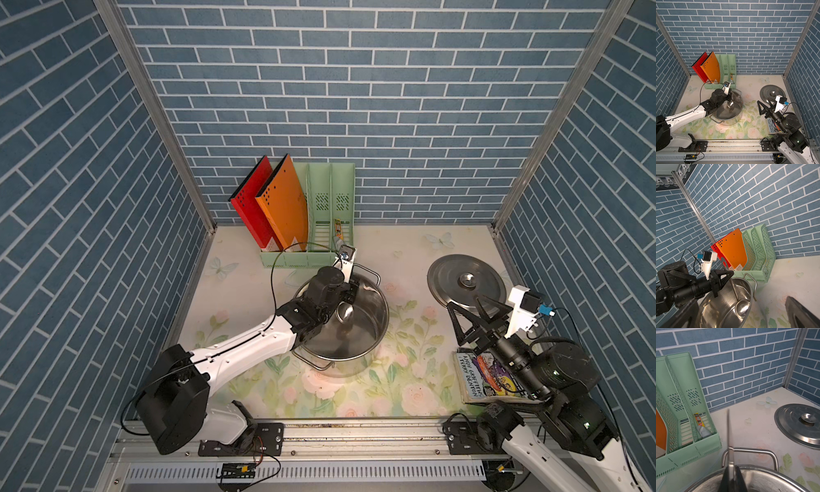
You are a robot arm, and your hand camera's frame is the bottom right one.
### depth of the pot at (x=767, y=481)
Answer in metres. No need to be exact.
Approximately 0.14 m.

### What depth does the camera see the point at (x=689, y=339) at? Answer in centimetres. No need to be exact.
33 cm or so.

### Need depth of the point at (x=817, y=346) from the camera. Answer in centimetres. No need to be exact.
The point at (x=817, y=346) sits about 51 cm away.

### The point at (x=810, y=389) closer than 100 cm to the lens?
Yes.

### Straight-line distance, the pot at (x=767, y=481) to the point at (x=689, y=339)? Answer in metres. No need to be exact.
I get 0.45 m.

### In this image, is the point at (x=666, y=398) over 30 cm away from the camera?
Yes.

